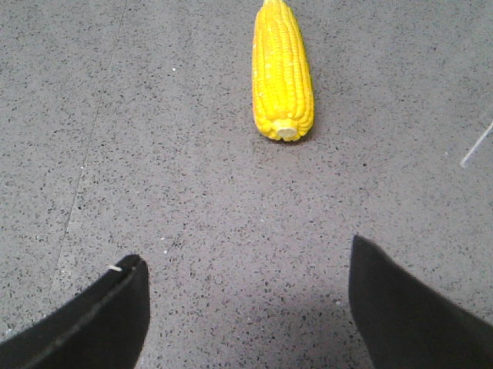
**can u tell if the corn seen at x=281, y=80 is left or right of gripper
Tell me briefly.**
To center on the corn seen at x=281, y=80, the arm must translate right.

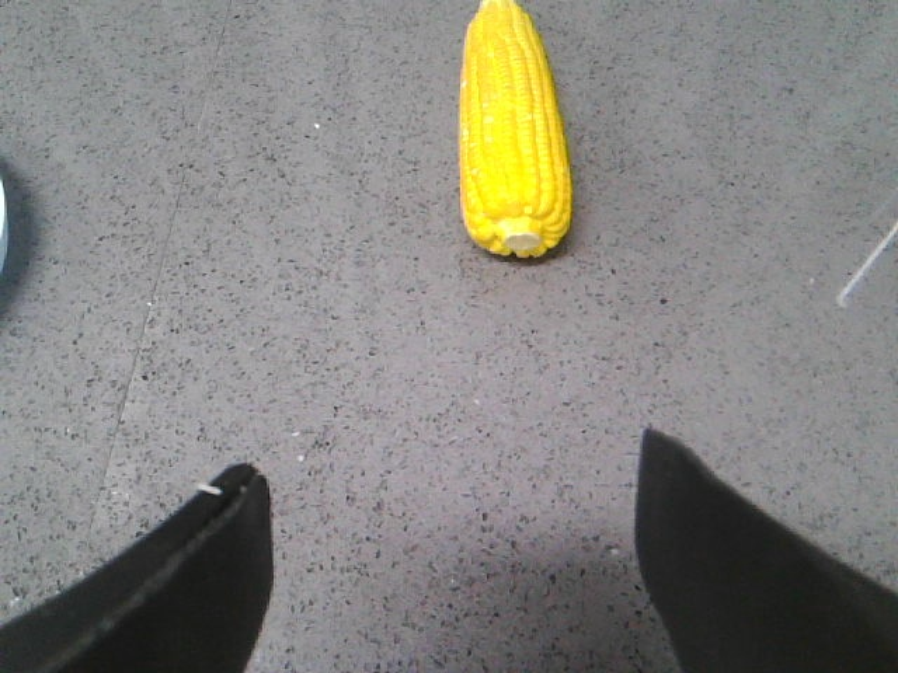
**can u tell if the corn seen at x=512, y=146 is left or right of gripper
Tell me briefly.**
To center on the corn seen at x=512, y=146, the arm must translate right.

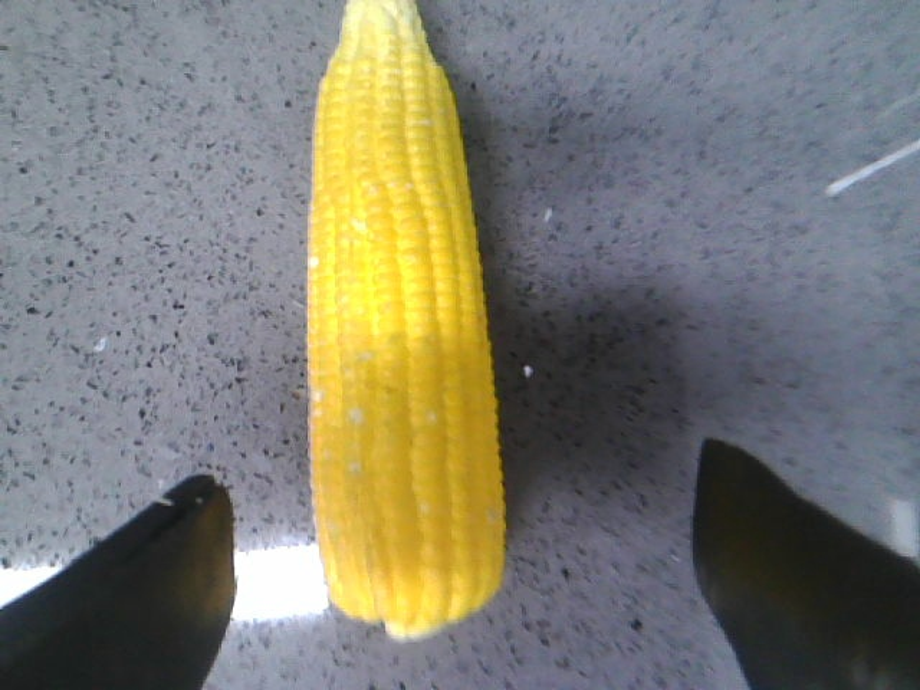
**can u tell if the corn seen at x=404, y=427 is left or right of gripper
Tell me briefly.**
To center on the corn seen at x=404, y=427, the arm must translate left.

